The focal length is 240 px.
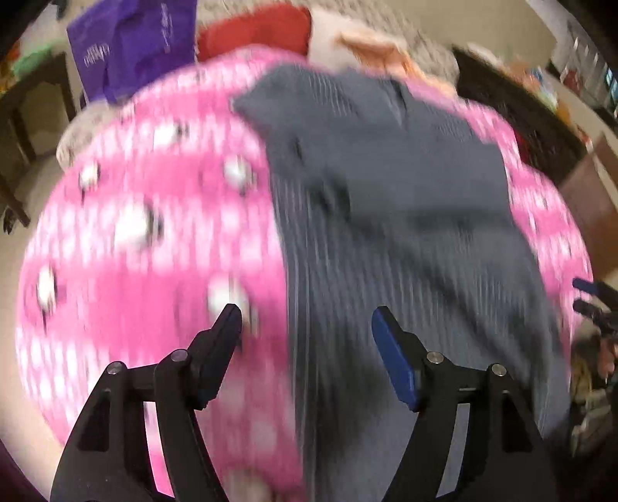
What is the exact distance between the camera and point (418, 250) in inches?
7.68

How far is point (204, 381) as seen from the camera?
6.5 centimetres

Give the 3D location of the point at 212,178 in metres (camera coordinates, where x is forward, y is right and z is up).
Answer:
(0.215, -0.091, 0.073)

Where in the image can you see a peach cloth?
(374,46)

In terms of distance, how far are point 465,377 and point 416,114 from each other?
0.434m

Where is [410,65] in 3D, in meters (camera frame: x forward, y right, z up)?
(0.592, 0.383, 0.672)

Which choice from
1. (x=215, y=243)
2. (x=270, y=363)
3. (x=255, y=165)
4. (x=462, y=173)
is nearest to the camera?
(x=270, y=363)

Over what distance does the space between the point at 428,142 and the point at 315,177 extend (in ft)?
0.817

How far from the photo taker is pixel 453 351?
0.162 meters

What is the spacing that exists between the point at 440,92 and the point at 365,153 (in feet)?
1.663

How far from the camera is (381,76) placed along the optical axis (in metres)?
0.375

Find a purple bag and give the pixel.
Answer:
[135,42]

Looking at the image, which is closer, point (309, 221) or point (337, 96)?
point (309, 221)

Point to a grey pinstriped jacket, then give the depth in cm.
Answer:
[389, 216], 20.8 cm

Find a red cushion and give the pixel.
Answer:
[255, 29]

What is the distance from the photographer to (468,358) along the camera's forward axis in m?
0.159

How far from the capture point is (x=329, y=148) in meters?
0.262

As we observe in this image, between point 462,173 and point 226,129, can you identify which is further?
point 462,173

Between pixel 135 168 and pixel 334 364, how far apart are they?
275mm

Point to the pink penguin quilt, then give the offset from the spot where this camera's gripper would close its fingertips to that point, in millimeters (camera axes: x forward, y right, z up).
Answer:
(146, 247), offset (37, -132, 39)

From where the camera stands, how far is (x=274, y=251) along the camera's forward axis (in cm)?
18.8

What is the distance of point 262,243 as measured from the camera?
0.622ft
